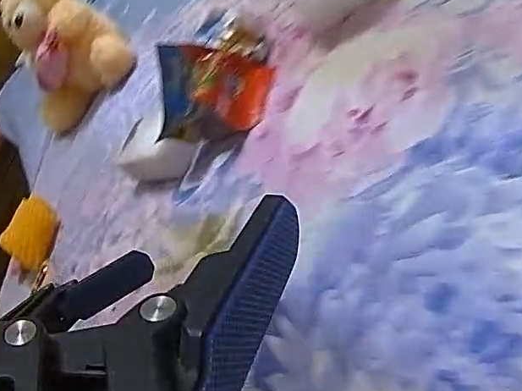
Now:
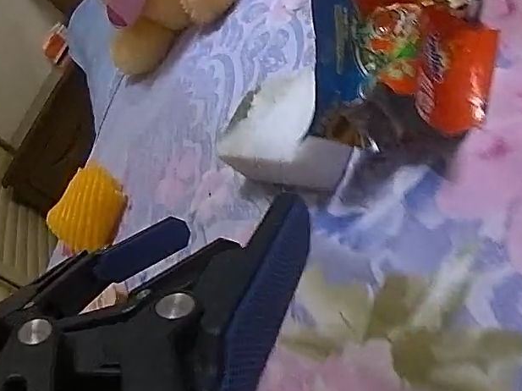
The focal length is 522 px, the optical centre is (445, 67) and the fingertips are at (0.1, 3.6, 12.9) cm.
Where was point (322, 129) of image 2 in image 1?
[170, 133]
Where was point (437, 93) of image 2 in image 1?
[233, 106]
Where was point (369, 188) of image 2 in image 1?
[204, 169]
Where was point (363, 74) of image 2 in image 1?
[190, 98]
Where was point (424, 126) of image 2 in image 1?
[227, 126]
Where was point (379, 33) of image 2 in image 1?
[198, 73]
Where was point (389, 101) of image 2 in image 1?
[210, 115]
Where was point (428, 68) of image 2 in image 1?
[227, 91]
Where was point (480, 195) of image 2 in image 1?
[253, 161]
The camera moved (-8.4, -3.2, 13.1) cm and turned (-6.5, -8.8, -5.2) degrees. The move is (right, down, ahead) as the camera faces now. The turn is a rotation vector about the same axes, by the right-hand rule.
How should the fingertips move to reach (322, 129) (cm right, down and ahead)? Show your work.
In image 1: (170, 133)
Lens distortion: too large to triangulate
Depth by eye ≈ 20.6 cm
Right of the camera ≈ -5.0 cm
Down from the camera ≈ 2.5 cm
Offset = (right, down, depth) - fingertips = (-5.0, 2.5, 20.6) - (0.1, 3.6, 12.9) = (-5.1, -1.1, 7.7) cm
Would closing now pinch that exact spot? no
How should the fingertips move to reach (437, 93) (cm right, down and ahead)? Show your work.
In image 1: (233, 106)
Lens distortion: too large to triangulate
Depth by eye ≈ 20.4 cm
Right of the camera = (x - centre x) · depth / focal length = (437 - 445) · 20.4 / 522 = -0.3 cm
Down from the camera = (y - centre y) · depth / focal length = (93 - 67) · 20.4 / 522 = 1.0 cm
Offset = (right, down, depth) - fingertips = (-0.3, 1.0, 20.4) - (0.1, 3.6, 12.9) = (-0.4, -2.6, 7.5) cm
Would closing now pinch that exact spot? no
